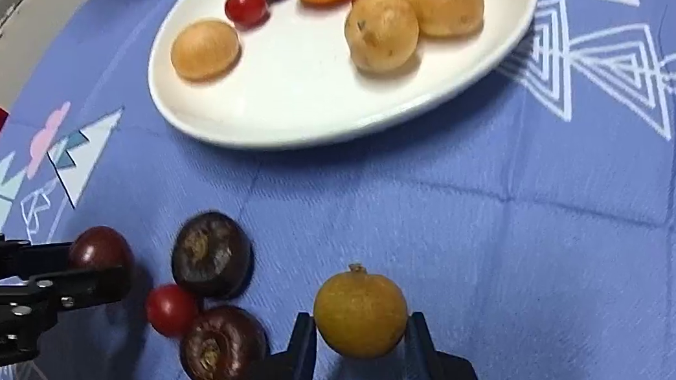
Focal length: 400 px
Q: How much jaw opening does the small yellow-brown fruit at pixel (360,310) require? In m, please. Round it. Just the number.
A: 0.03
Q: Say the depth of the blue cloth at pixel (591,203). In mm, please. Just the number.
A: 159
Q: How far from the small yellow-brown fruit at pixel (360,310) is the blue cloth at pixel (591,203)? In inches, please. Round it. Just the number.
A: 5
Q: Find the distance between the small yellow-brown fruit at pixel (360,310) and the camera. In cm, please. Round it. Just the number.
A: 11
